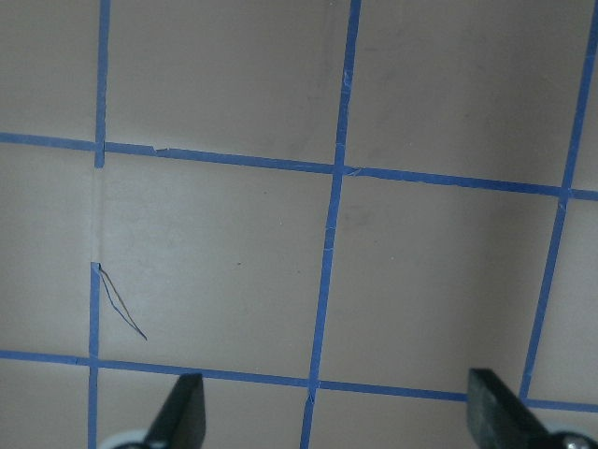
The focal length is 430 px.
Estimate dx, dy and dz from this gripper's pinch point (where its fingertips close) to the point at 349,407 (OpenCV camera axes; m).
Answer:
(0.044, 0.150, 0.333)

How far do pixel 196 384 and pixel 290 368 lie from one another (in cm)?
36.6

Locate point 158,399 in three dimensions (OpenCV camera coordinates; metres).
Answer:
(-0.162, 0.199, 0.492)

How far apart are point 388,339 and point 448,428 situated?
0.431ft

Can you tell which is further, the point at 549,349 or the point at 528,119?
the point at 549,349

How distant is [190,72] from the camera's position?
0.433m

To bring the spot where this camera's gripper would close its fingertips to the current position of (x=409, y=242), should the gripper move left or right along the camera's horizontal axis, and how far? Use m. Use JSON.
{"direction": "right", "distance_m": 0.104}

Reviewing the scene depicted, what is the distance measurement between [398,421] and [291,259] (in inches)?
8.87

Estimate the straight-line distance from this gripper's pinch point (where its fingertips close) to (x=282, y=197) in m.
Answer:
0.307

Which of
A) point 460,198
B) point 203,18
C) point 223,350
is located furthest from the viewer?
point 223,350

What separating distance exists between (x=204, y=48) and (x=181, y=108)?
0.205ft

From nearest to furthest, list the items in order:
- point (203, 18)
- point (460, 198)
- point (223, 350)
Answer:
point (203, 18) → point (460, 198) → point (223, 350)

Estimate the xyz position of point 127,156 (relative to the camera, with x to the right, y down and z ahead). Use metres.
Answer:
(-0.178, -0.070, 0.447)

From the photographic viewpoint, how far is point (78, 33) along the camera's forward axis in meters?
0.427

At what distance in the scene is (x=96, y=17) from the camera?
1.391ft

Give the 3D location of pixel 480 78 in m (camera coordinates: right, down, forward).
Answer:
(0.179, -0.146, 0.433)

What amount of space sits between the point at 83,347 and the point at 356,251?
1.050 feet

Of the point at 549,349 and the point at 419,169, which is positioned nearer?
the point at 419,169

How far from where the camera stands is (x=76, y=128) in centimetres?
44.2

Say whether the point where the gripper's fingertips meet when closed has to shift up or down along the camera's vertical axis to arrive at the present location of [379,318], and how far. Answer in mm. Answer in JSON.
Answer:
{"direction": "down", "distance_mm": 45}

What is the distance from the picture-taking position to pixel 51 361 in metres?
0.485

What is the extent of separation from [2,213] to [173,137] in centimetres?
20.1

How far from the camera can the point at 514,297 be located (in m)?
0.471

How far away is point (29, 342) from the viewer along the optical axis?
0.481 meters

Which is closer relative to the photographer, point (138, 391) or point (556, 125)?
point (556, 125)

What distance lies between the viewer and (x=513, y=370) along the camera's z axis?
48.5 cm

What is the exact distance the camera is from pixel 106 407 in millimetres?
494
